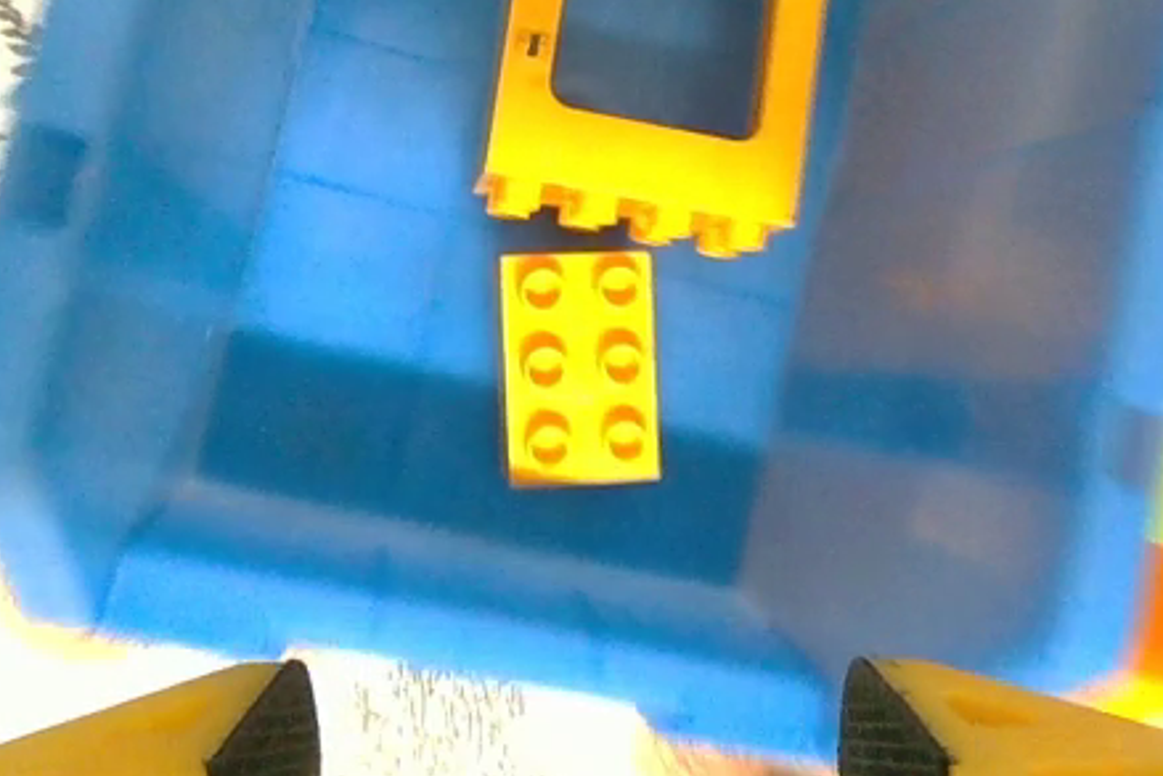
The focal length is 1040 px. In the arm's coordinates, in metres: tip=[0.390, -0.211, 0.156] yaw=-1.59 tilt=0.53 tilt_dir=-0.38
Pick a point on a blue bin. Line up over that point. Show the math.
Blue bin: at (152, 226)
Going straight down, the gripper lands at: (450, 513)
Gap right in the image ~ -0.048 m
Gap up in the image ~ 0.053 m
Image right, in the arm's axes = (cos(yaw), sin(yaw)) = (cos(-1.59), sin(-1.59)) = (-0.019, -1.000)
Image up, in the arm's axes = (-sin(yaw), cos(yaw)) = (1.000, -0.019)
Move = gap right * image right + gap up * image up = -0.048 * (-0.019, -1.000) + 0.053 * (1.000, -0.019) = (0.054, 0.047) m
Goal = tip + move = (0.390, -0.211) + (0.054, 0.047) = (0.444, -0.164) m
Distance to move = sqrt(0.054**2 + 0.047**2) = 0.072 m
Lined up to begin with (within 0.02 m)? 0.072 >= 0.02, so no
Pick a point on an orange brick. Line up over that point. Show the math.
Orange brick: at (581, 369)
Going straight down, the gripper lands at: (450, 513)
Gap right in the image ~ 0.025 m
Gap up in the image ~ 0.031 m
Image right, in the arm's axes = (cos(yaw), sin(yaw)) = (cos(-1.59), sin(-1.59)) = (-0.019, -1.000)
Image up, in the arm's axes = (-sin(yaw), cos(yaw)) = (1.000, -0.019)
Move = gap right * image right + gap up * image up = 0.025 * (-0.019, -1.000) + 0.031 * (1.000, -0.019) = (0.031, -0.026) m
Goal = tip + move = (0.390, -0.211) + (0.031, -0.026) = (0.421, -0.237) m
Distance to move = sqrt(0.031**2 + (-0.026)**2) = 0.040 m
Lined up to begin with (within 0.02 m)? 0.040 >= 0.02, so no
